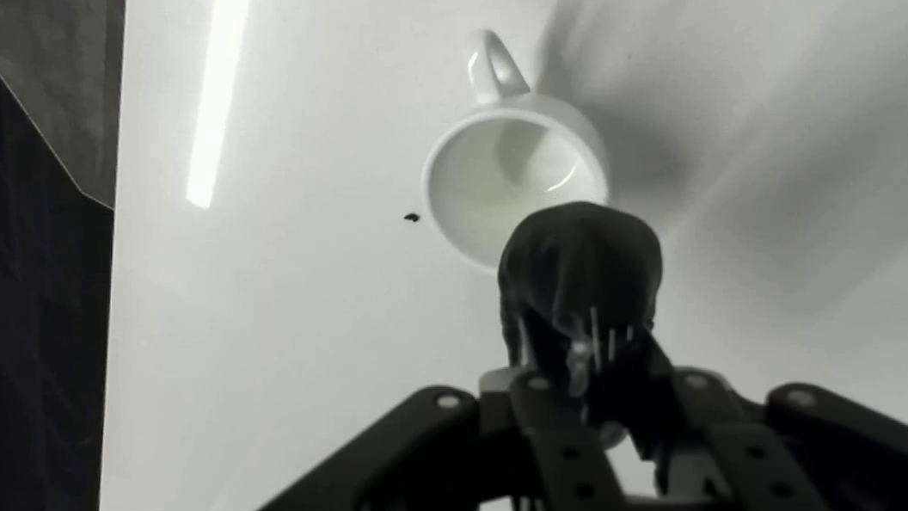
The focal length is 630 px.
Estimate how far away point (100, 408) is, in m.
2.065
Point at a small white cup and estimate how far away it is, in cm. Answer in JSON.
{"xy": [518, 161], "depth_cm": 23.8}
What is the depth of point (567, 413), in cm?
11.7
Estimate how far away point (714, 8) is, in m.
0.197
